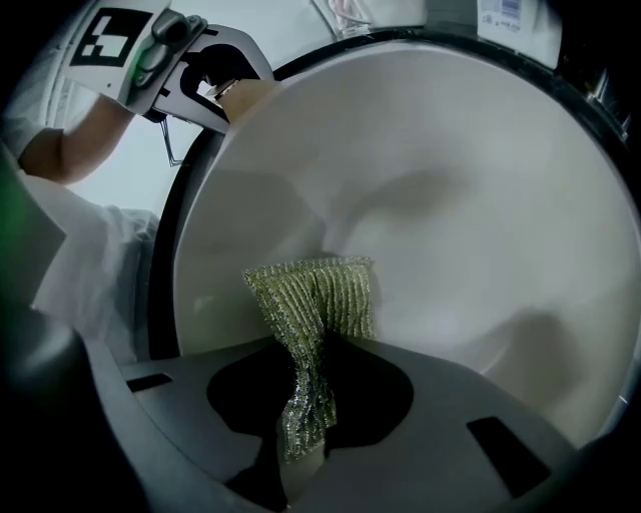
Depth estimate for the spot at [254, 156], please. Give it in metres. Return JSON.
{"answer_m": 0.090}

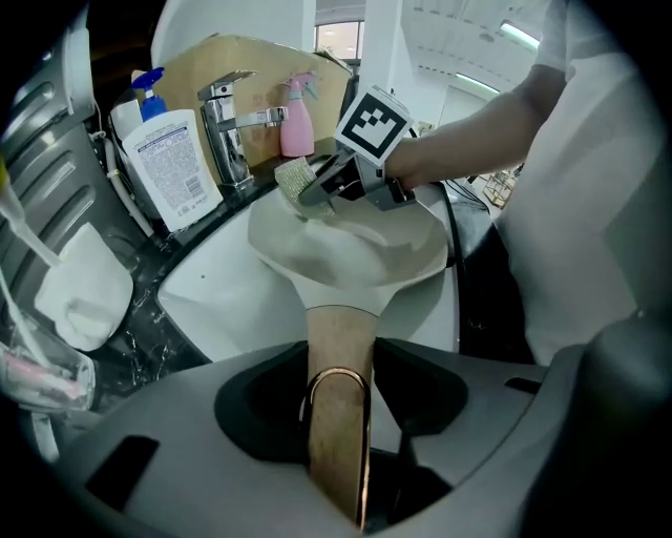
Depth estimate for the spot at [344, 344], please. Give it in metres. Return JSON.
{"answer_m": 0.092}

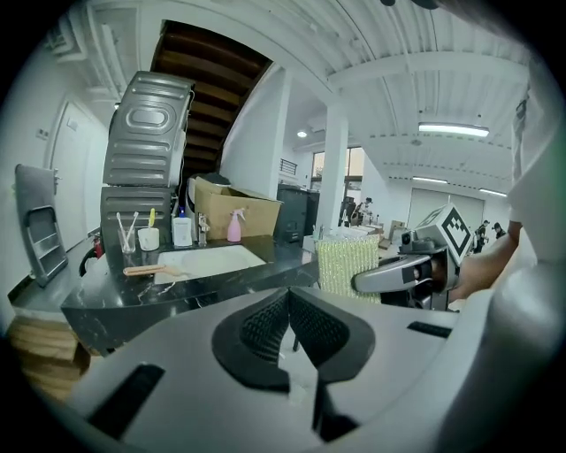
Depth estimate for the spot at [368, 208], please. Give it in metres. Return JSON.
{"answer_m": 5.616}

